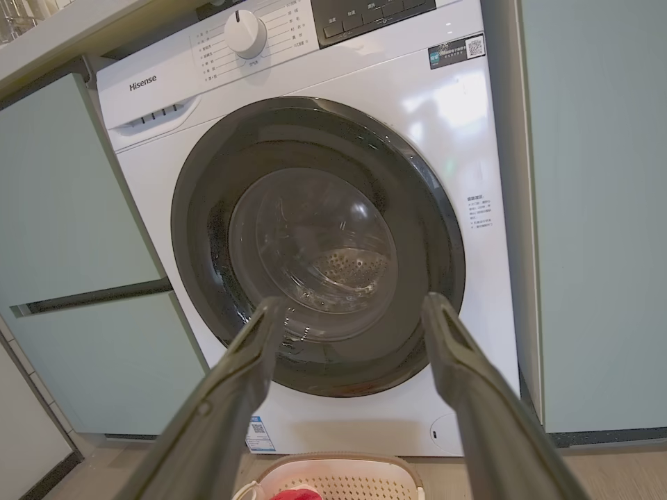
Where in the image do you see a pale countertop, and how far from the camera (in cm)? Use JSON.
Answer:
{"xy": [25, 53], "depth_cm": 57.6}

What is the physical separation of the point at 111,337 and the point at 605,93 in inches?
39.23

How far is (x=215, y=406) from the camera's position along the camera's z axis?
7.0cm

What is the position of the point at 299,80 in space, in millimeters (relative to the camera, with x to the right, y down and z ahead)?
(-48, -239, 481)

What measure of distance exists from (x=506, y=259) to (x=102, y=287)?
772 millimetres

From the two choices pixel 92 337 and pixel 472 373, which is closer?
pixel 472 373

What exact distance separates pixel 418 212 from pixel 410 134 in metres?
0.107

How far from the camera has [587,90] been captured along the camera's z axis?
39.3 cm

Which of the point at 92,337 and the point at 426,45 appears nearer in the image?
the point at 426,45

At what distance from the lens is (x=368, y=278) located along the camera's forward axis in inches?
22.42

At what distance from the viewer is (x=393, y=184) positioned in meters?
0.454

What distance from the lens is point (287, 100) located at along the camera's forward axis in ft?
1.535

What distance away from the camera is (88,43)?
55.8cm

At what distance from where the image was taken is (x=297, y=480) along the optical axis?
1.965 feet

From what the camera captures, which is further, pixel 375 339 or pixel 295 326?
pixel 295 326

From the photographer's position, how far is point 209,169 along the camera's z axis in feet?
1.736

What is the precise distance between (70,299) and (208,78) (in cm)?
60.0

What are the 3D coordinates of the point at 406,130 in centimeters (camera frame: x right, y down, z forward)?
(9.9, -16.2, 45.9)
